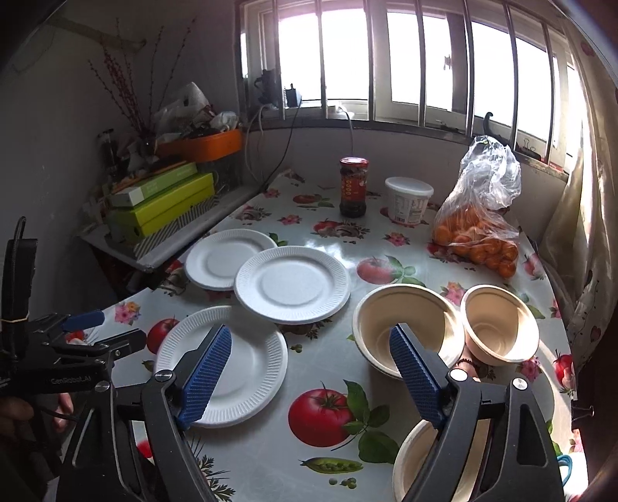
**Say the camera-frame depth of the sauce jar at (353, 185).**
Roughly 0.508 meters.

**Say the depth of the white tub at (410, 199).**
Roughly 0.475 meters.

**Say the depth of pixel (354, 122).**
Roughly 0.577 meters.

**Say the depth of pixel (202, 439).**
Roughly 0.181 meters.

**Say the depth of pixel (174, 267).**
Roughly 0.427 meters.

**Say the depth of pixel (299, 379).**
Roughly 0.246 meters.

